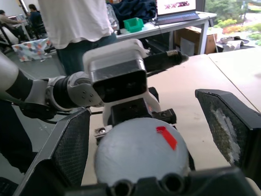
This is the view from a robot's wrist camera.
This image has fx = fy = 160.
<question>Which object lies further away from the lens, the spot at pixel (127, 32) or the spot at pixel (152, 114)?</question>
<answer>the spot at pixel (127, 32)</answer>
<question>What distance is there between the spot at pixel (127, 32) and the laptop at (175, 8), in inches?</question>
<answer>They're about 16.1 inches apart.</answer>
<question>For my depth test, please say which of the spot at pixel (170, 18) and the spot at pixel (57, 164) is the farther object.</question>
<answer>The spot at pixel (170, 18) is farther.</answer>
